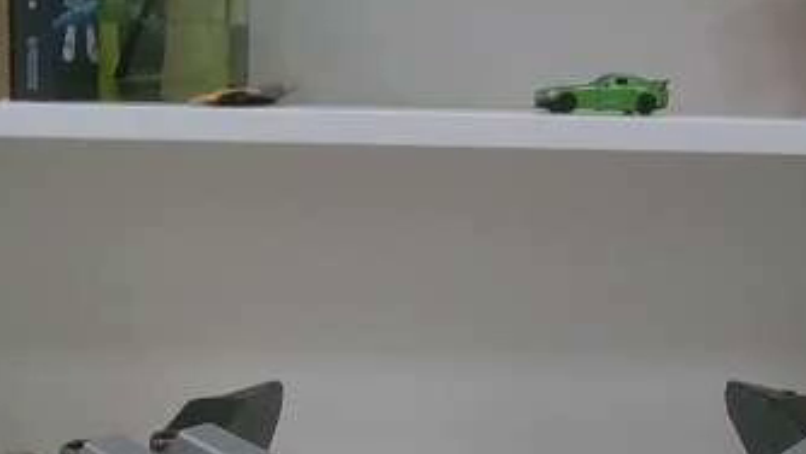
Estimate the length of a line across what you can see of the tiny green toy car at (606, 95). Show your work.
Actual size ≈ 8.3 cm
Endpoints: (534, 95), (669, 95)
Size in pixels = 669 - 534 = 135 px
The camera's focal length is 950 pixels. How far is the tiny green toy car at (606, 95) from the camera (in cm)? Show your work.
Depth = focal length · actual size / size in pixels = 950 · 8.3 / 135 = 58.4 cm
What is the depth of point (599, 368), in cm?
77.9
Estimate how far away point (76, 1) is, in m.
0.587
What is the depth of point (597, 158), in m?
0.759
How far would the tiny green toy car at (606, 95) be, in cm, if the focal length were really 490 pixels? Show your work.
Depth = focal length · actual size / size in pixels = 490 · 8.3 / 135 = 30.1 cm
